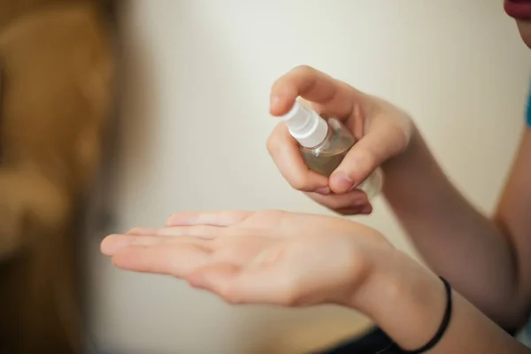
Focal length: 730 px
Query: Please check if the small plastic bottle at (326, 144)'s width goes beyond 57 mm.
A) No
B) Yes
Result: A
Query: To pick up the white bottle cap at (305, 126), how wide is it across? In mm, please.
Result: 21 mm
